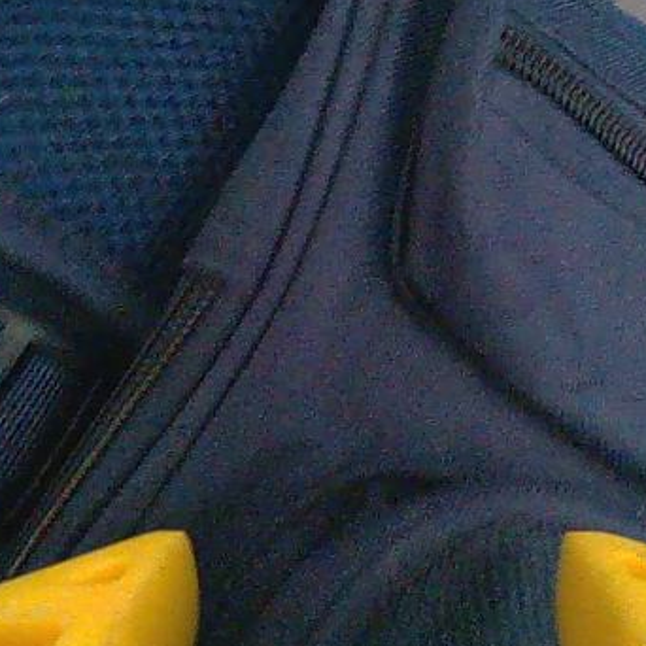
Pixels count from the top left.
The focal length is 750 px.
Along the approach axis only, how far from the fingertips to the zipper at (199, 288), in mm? About 26 mm along the axis.
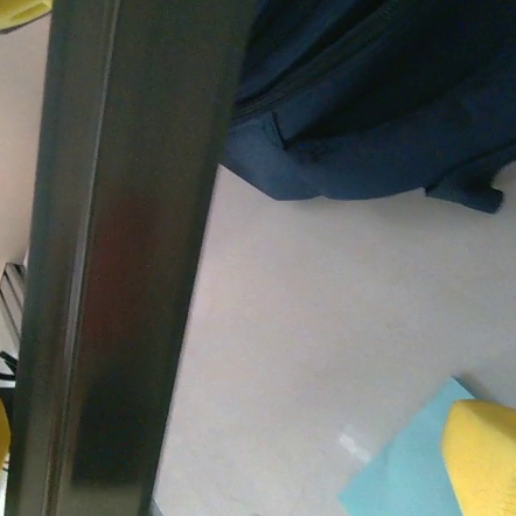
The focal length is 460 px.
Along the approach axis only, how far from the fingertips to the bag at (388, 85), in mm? About 115 mm along the axis.
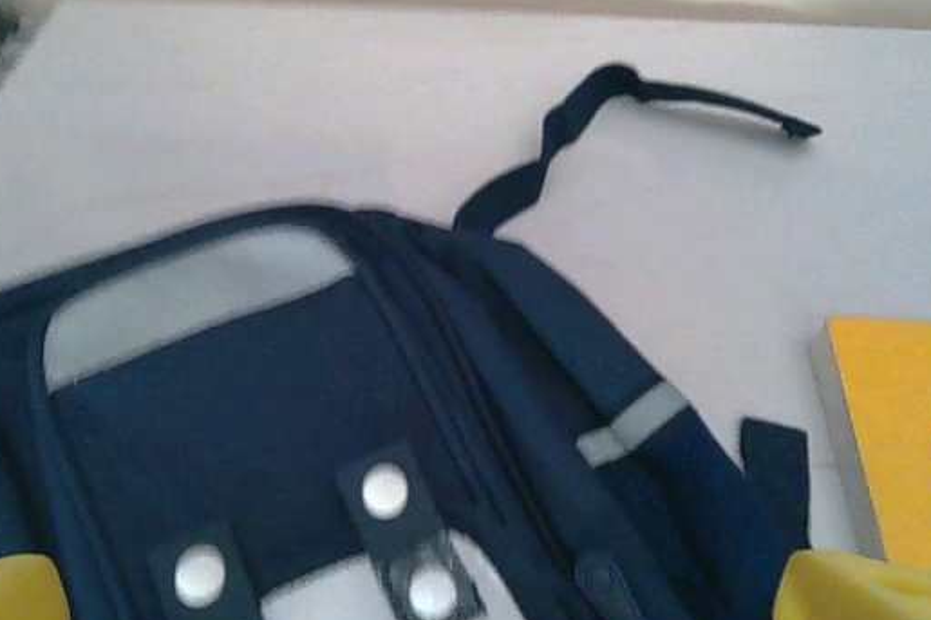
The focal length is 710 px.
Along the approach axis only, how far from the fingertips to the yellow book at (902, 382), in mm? About 166 mm along the axis.
